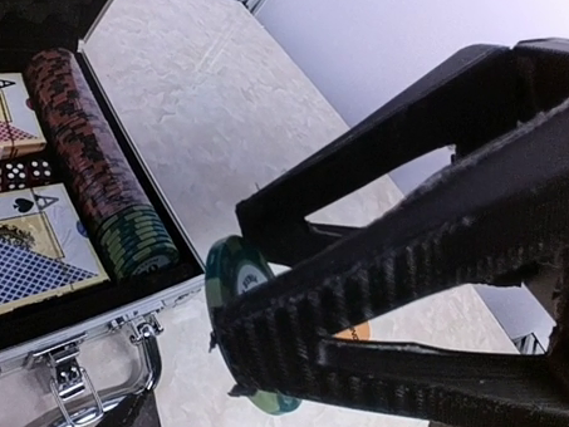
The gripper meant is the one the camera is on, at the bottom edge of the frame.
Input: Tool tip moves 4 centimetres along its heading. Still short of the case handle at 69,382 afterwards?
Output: Yes
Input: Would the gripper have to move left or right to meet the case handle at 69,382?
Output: left
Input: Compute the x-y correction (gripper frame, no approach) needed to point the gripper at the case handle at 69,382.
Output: 9.9 centimetres to the left; 6.4 centimetres down
